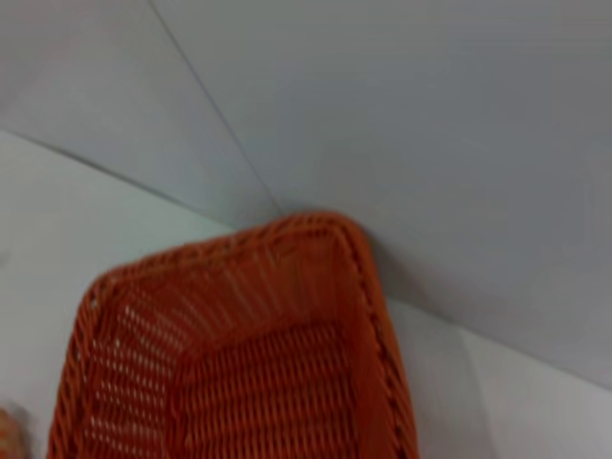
Say the depth of the spot at pixel (522, 190). In centimetres, please.

Approx. 23.3 cm

What's the depth to the spot at pixel (1, 267) (centimetres)?

Approx. 59.7 cm

Please verify whether the lens is less than 23 cm from the spot at pixel (483, 336).

No

